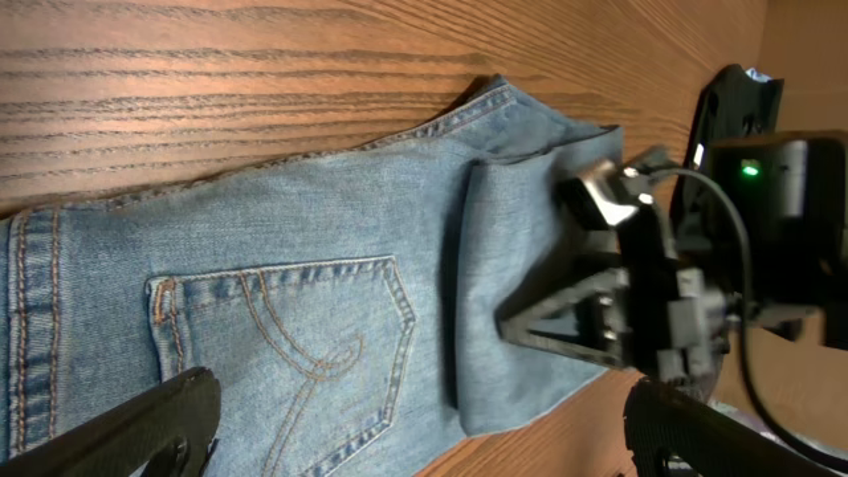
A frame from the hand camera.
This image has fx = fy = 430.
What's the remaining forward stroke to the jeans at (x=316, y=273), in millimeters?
96 millimetres.
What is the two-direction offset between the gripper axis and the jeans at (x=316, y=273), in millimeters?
Left by 48 millimetres / down by 27 millimetres.
